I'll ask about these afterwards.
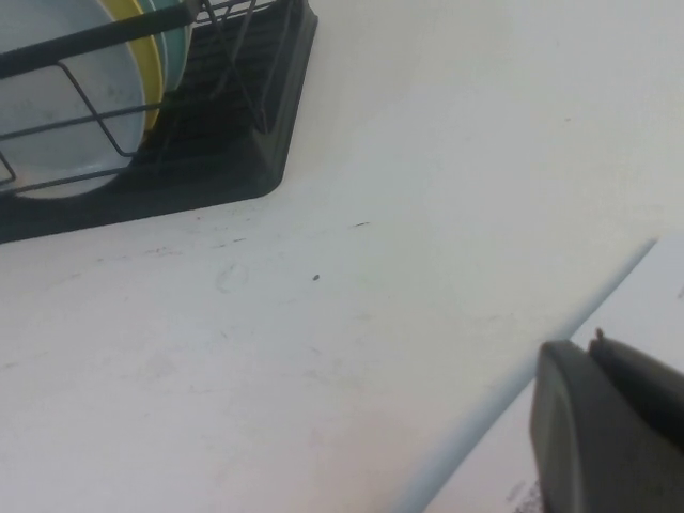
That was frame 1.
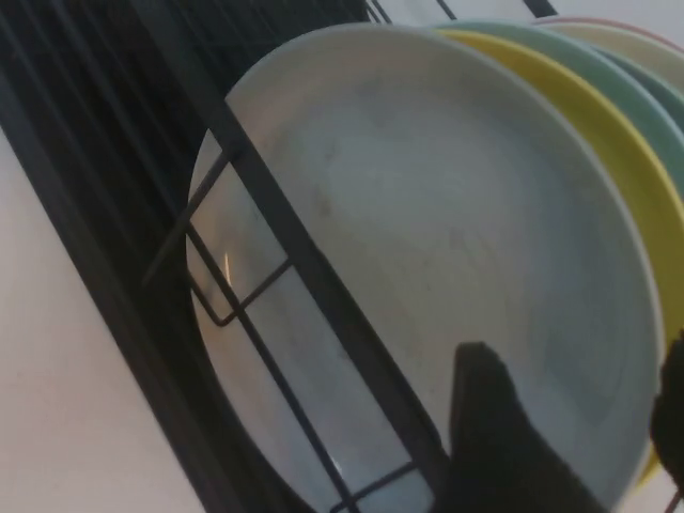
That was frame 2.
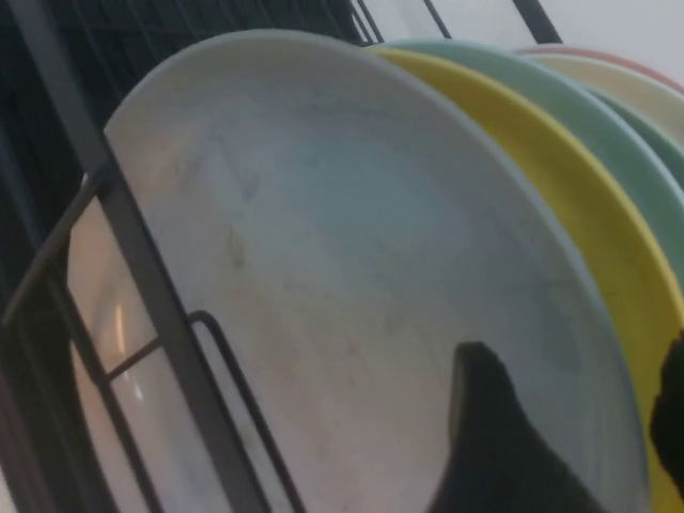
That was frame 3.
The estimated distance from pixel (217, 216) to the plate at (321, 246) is 37 millimeters.
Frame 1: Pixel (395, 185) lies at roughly 403 millimeters from the camera.
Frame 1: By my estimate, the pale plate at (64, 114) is 437 millimeters from the camera.
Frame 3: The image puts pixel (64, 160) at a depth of 258 millimeters.
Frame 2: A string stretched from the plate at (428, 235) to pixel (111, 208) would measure 153 millimeters.
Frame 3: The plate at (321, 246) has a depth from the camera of 169 millimeters.
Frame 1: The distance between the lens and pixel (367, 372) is 300 millimeters.
